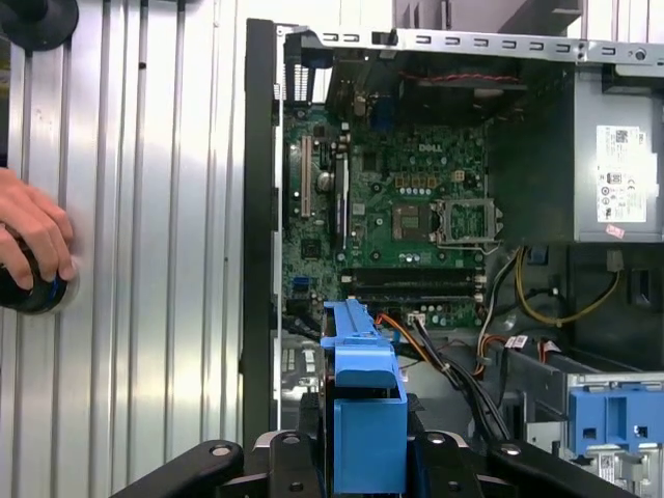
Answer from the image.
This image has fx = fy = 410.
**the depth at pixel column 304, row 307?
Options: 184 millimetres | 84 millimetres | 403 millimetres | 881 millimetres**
403 millimetres

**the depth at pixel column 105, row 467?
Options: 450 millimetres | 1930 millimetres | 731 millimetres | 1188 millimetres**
450 millimetres

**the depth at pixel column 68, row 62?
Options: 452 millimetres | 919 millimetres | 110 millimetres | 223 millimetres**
452 millimetres

